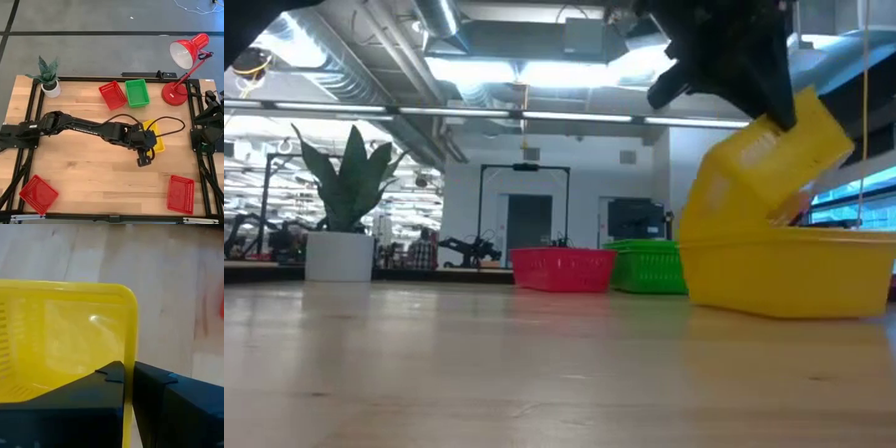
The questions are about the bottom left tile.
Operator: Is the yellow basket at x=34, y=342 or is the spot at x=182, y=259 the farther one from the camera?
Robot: The spot at x=182, y=259
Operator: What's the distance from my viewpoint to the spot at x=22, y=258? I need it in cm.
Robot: ~31.0 centimetres
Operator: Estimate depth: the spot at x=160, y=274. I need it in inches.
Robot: ~12.1 inches
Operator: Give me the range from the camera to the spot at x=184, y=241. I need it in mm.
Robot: ~330 millimetres
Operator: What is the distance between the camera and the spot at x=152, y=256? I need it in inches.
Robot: ~12.5 inches
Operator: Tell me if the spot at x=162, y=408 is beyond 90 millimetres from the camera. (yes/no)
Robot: No
